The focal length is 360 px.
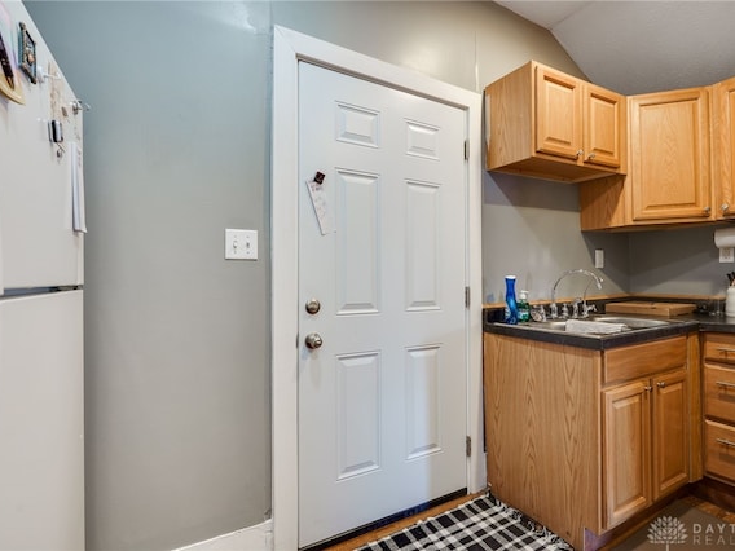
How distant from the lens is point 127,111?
1.28 m

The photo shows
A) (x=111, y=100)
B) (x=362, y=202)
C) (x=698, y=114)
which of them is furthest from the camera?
(x=698, y=114)

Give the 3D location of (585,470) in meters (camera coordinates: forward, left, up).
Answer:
(1.40, -0.86, -0.76)

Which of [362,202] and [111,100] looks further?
[362,202]

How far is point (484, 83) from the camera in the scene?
6.43 feet

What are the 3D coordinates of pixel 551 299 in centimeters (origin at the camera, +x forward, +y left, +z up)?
(215, -111, -14)

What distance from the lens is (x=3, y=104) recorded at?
59cm

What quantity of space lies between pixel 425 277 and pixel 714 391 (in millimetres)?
1496

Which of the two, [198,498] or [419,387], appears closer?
[198,498]

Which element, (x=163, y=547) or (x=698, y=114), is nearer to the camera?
(x=163, y=547)

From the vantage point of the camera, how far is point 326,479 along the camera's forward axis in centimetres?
153

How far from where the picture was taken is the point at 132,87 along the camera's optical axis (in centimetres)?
128

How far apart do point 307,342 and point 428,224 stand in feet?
2.65

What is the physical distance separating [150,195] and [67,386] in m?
0.67

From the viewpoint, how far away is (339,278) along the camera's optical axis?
5.15ft

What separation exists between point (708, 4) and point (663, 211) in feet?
3.41

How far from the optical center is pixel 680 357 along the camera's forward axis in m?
1.68

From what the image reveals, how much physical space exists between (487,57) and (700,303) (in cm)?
196

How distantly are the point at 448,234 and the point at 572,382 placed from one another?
0.85m

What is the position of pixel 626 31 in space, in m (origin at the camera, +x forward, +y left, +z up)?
(2.04, -1.49, 1.40)

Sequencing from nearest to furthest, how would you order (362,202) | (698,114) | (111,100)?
(111,100), (362,202), (698,114)

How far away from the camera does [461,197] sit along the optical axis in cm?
186

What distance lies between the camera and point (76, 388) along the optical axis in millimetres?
1068
